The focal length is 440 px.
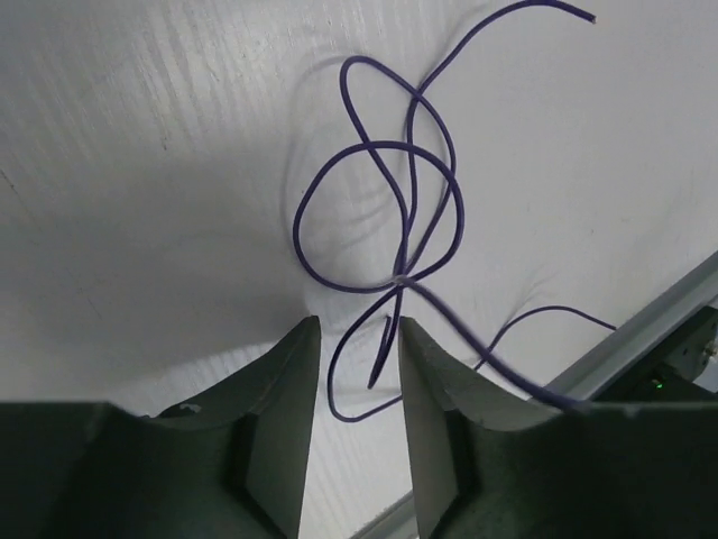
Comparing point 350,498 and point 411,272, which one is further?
point 350,498

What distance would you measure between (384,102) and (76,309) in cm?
10.6

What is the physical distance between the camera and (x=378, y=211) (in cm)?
15.2

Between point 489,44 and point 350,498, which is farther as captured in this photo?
point 350,498

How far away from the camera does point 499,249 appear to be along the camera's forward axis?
0.194 metres

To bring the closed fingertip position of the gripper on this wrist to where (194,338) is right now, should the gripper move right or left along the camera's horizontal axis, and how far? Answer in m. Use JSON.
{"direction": "left", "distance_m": 0.049}

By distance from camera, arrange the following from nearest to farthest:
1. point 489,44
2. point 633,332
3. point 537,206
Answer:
point 489,44, point 537,206, point 633,332

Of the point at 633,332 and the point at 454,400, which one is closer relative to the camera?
the point at 454,400

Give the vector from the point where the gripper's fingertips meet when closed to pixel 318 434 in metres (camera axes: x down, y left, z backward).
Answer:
(0.045, 0.016, -0.025)

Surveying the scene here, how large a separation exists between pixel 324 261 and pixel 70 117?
0.079 metres

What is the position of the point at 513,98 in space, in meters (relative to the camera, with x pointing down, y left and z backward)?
(-0.068, -0.058, -0.167)

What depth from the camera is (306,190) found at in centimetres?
13.5

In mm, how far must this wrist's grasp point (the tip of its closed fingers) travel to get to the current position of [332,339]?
16

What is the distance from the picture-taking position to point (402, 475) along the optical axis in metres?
0.216

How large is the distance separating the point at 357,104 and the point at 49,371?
11.3 cm

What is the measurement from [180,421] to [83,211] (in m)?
0.067

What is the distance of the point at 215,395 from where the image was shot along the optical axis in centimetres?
8.3

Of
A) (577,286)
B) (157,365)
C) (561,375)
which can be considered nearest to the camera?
(157,365)

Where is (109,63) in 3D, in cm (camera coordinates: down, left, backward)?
(-4.8, 5.7, -9.8)

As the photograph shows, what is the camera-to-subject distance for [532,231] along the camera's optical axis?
0.202 m

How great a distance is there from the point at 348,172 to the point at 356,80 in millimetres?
27

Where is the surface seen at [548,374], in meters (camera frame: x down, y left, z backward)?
(0.058, -0.111, -0.261)

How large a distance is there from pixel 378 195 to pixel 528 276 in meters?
0.103

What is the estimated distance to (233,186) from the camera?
0.123 meters

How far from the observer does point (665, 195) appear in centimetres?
26.0

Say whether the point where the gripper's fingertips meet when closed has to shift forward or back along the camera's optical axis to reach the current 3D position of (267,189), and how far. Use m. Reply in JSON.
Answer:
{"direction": "back", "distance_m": 0.021}

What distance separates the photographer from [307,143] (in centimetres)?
13.0
